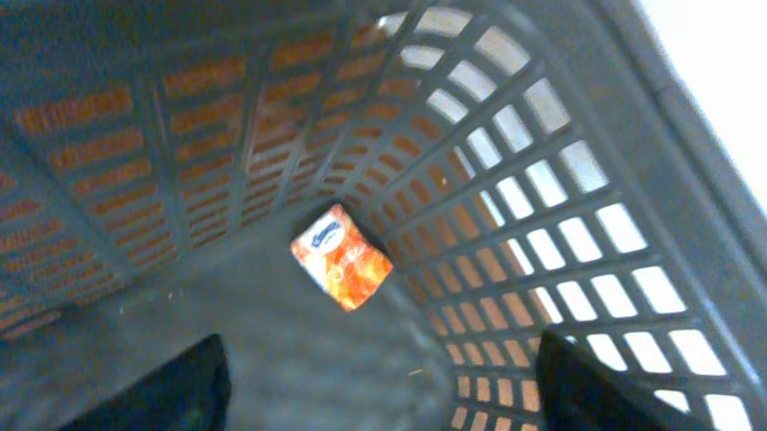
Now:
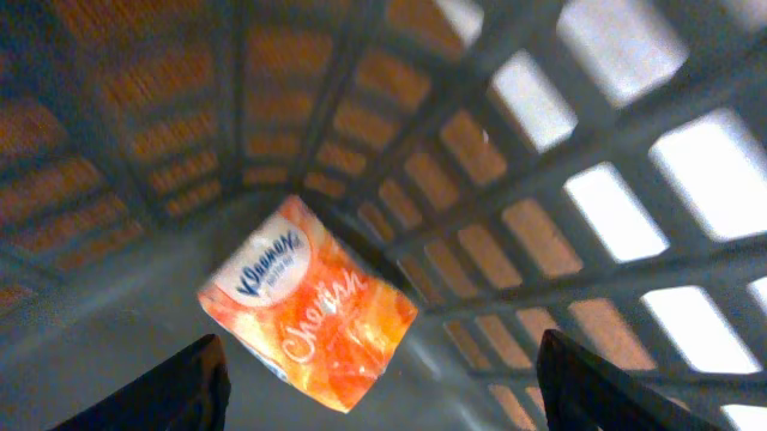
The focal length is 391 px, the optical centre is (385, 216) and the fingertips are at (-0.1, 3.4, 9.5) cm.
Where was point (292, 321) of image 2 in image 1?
[334, 262]
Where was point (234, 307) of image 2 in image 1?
[308, 252]
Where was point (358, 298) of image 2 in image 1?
[365, 256]
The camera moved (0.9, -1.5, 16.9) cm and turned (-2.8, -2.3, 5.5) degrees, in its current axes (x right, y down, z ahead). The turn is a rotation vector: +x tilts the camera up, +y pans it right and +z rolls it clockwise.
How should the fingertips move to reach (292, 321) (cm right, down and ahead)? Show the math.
In image 1: (334, 262)
Lens distortion: small
Corrected for the turn = (334, 262) rotated by (2.8, 2.3, -5.5) degrees = (354, 246)
Parallax in y = 246 − 321 = -75 px
Pixels from centre = 246 − 216 = 30 px
Depth = (focal length × move down − pixels from centre × move ahead) / parallax = (391 × (-1.5) − 30 × 16.9) / (-75) = (-586.5 − 507) / (-75) = -1093.5 / (-75) = 14.6 cm
Right of the camera = (x − centre x) × depth / focal length = (292 − 385) × 14.6 / 391 = -3.5 cm
Down from the camera = (y − centre y) × depth / focal length = (321 − 216) × 14.6 / 391 = 3.9 cm
Offset = (right, down, depth) − fingertips = (-3.5, 3.9, 14.6) − (-0.1, 3.4, 9.5) = (-3.4, 0.5, 5.1) cm
Would the fingertips close on that exact spot? no
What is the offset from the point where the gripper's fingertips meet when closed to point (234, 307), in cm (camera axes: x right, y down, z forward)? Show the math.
In image 1: (308, 252)
Lens distortion: small
Corrected for the turn = (308, 252) rotated by (2.8, 2.3, -5.5) degrees = (327, 239)
Parallax in x = 327 − 234 = 93 px
Pixels from centre = 327 − 385 = -58 px
Depth = (focal length × move right − pixels from centre × move ahead) / parallax = (391 × 0.9 − (-58) × 16.9) / 93 = (351.9 − (-980.2)) / 93 = 1332.1 / 93 = 14.3 cm
Right of the camera = (x − centre x) × depth / focal length = (234 − 385) × 14.3 / 391 = -5.5 cm
Down from the camera = (y − centre y) × depth / focal length = (307 − 216) × 14.3 / 391 = 3.3 cm
Offset = (right, down, depth) − fingertips = (-5.5, 3.3, 14.3) − (-0.1, 3.4, 9.5) = (-5.4, -0.1, 4.8) cm
Would the fingertips close on that exact spot? no
